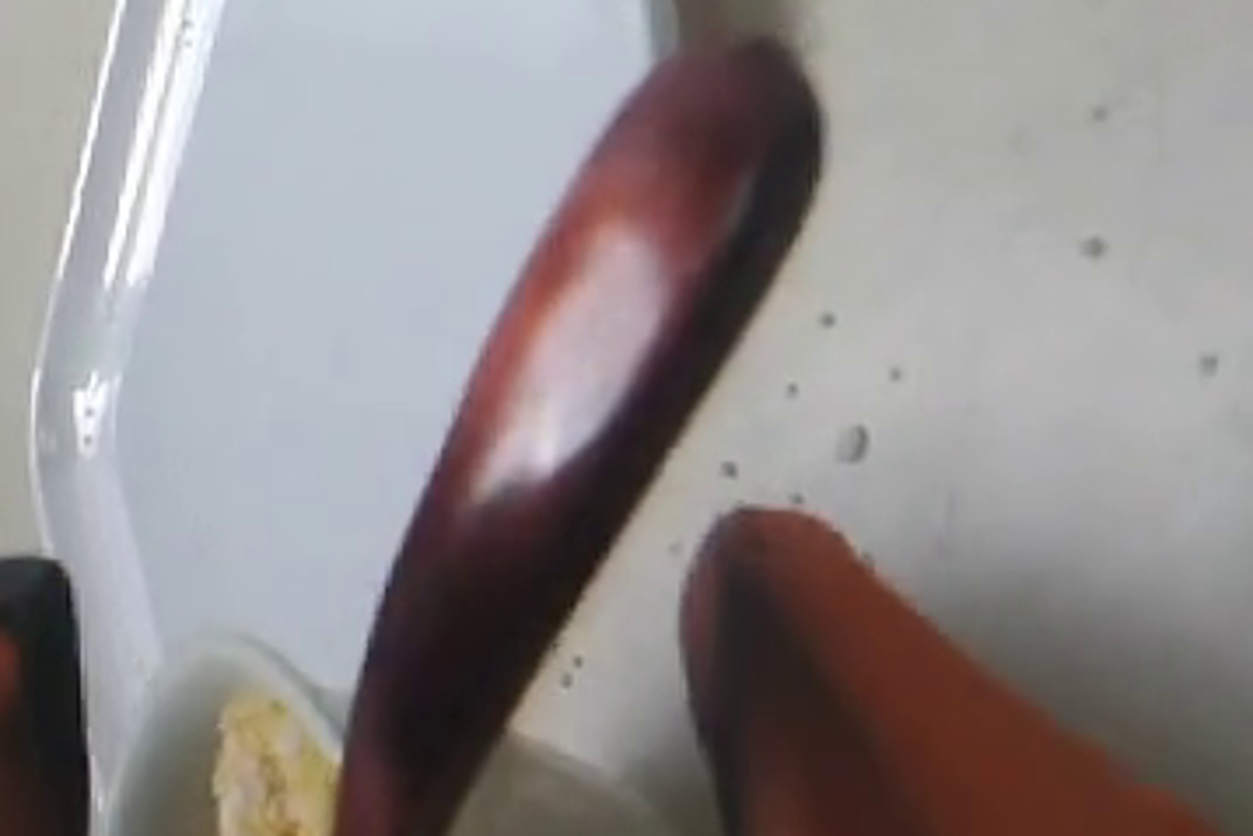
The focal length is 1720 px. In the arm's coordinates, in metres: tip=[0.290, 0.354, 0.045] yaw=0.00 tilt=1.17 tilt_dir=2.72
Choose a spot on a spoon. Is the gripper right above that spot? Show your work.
Spoon: pixel (645, 278)
Where the gripper would land: (1061, 627)
Gap right in the image ≈ 0.036 m (measured parallel to the ground, though from here the point appears left of the landing spot)
Gap up in the image ≈ 0.029 m
Image right, in the arm's axes = (cos(yaw), sin(yaw)) = (cos(0.00), sin(0.00)) = (1.000, 0.000)
Image up, in the arm's axes = (-sin(yaw), cos(yaw)) = (0.000, 1.000)
Move = gap right · image right + gap up · image up = 0.036 · (1.000, 0.000) + 0.029 · (0.000, 1.000) = (0.036, 0.029) m
New position = tip + move = (0.290, 0.354) + (0.036, 0.029) = (0.326, 0.383) m
Length of the move = √(0.036² + 0.029²) = 0.046 m
Lined up (within 0.02 m)? 0.046 ≥ 0.02, so no
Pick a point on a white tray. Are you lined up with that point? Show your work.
White tray: pixel (390, 15)
Where the gripper would land: (1061, 627)
Gap right in the image ≈ -0.135 m
Gap up in the image ≈ 0.068 m
Image right, in the arm's axes = (cos(yaw), sin(yaw)) = (cos(0.00), sin(0.00)) = (1.000, 0.000)
Image up, in the arm's axes = (-sin(yaw), cos(yaw)) = (0.000, 1.000)
Move = gap right · image right + gap up · image up = -0.135 · (1.000, 0.000) + 0.068 · (0.000, 1.000) = (-0.135, 0.068) m
New position = tip + move = (0.290, 0.354) + (-0.135, 0.068) = (0.155, 0.422) m
Length of the move = √((-0.135)² + 0.068²) = 0.151 m
Lined up (within 0.02 m)? 0.151 ≥ 0.02, so no
